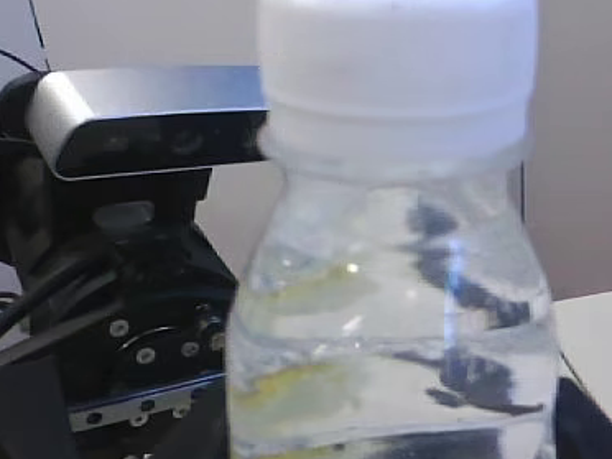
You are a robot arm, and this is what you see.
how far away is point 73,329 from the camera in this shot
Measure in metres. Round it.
0.24

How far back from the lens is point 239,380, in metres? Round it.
0.09

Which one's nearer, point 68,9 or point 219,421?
point 219,421

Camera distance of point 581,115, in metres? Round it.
1.37

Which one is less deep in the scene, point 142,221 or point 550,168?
point 142,221

